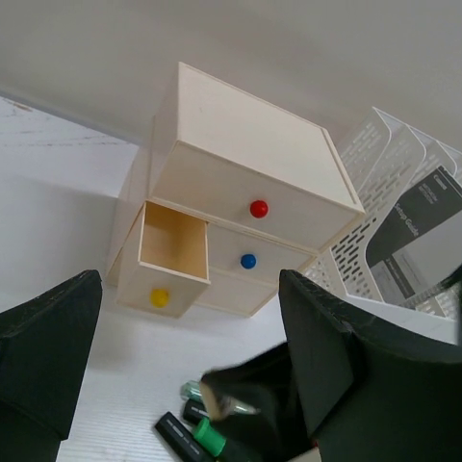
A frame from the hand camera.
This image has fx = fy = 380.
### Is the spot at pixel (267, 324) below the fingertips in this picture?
Yes.

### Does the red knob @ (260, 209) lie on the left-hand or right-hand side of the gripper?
Should be right.

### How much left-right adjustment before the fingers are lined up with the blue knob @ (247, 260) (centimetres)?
Close to 6.2 cm right.

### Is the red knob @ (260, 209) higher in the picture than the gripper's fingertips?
Yes.

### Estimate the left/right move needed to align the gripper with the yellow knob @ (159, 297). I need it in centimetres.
3.5 cm left, roughly.

